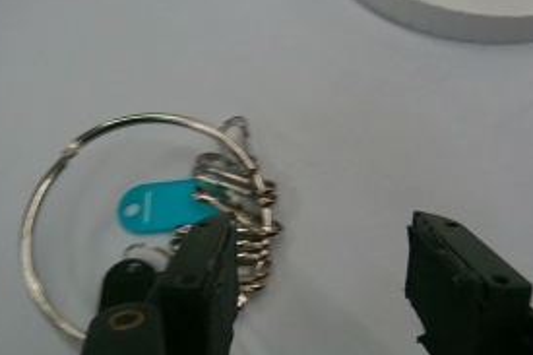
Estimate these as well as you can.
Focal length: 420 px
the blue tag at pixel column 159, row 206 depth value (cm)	17
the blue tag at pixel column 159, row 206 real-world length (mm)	35
